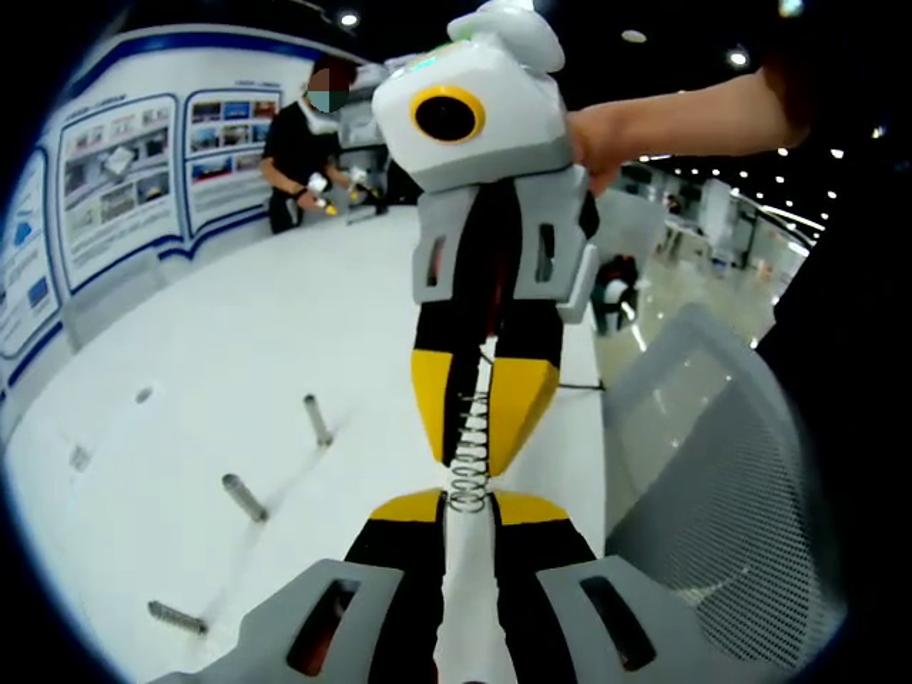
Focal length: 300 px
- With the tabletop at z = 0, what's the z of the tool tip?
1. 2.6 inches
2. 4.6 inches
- 2.
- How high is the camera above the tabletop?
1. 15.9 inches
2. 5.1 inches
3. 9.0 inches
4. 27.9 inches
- 3.
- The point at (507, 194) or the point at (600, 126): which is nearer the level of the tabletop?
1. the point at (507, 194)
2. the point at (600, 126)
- 1.
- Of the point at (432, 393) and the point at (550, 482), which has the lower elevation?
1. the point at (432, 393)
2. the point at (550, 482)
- 2.
